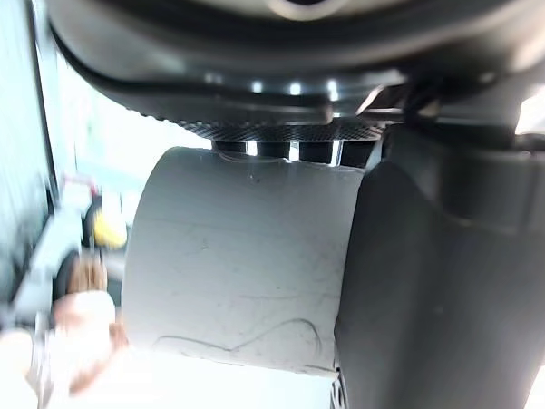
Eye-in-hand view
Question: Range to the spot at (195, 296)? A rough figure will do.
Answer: around 0.07 m

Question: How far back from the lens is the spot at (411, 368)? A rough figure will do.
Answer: around 0.04 m

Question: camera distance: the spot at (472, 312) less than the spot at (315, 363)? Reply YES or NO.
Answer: YES

